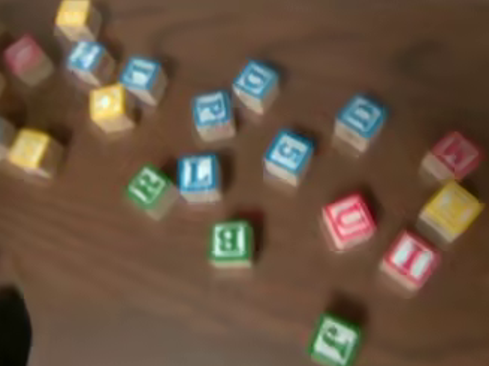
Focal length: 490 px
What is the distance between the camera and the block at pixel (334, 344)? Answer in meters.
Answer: 0.330
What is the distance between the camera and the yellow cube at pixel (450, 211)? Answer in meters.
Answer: 0.353
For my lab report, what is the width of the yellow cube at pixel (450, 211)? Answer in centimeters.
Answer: 3.1
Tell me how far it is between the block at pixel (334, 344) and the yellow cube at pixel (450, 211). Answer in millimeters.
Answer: 126
